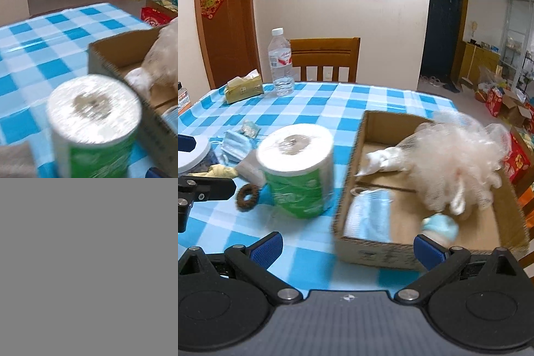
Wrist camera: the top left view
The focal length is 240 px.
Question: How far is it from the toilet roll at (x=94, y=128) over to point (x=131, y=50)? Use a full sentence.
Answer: The distance separating the toilet roll at (x=94, y=128) and point (x=131, y=50) is roughly 25.6 cm.

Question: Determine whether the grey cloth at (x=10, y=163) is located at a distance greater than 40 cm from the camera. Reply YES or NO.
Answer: NO.

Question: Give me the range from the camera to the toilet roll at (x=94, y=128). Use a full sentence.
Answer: In camera coordinates, the toilet roll at (x=94, y=128) has a depth of 22.5 cm.

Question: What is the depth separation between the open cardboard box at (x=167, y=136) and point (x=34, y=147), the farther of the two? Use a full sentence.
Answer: Point (x=34, y=147) is farther from the camera than the open cardboard box at (x=167, y=136) by 6.0 cm.

